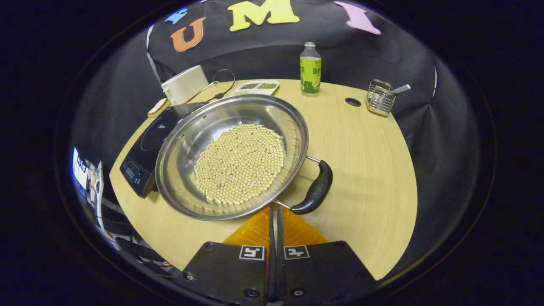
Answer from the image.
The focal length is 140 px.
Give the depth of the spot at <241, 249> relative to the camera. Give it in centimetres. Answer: Close to 6.3 centimetres.
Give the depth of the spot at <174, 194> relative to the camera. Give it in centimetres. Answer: Close to 17.0 centimetres.
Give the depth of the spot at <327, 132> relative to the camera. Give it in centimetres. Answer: Close to 28.1 centimetres.
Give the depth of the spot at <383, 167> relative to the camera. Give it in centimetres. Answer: Close to 20.8 centimetres.
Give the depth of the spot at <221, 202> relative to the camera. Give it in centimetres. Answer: Close to 19.7 centimetres.
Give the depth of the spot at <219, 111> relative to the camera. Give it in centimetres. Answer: Close to 28.0 centimetres.
